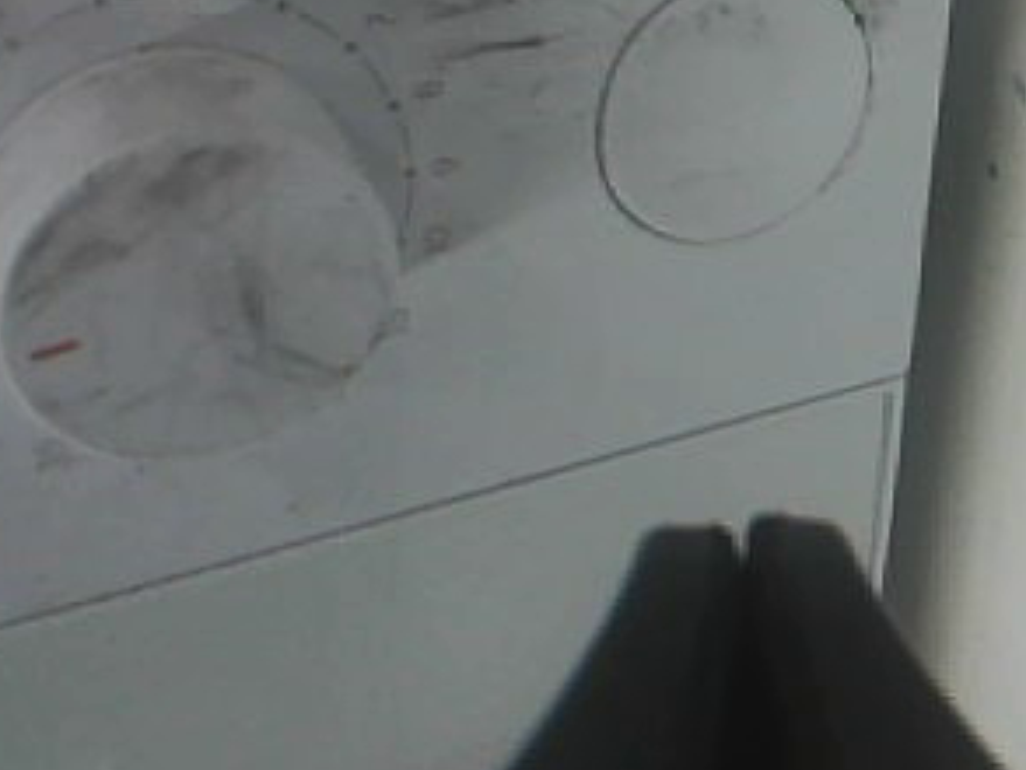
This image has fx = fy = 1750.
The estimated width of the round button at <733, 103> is 3.5 centimeters.
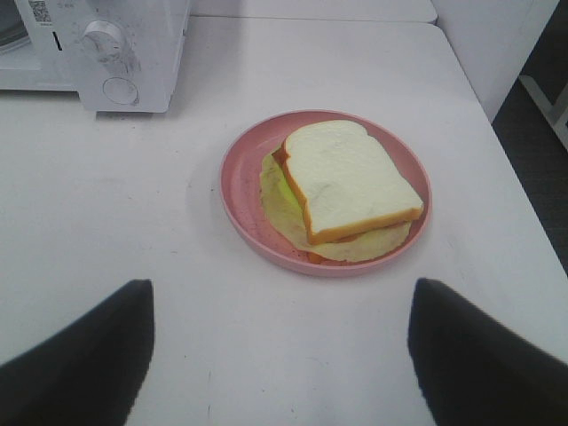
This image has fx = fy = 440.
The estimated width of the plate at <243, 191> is 20.3 centimeters.
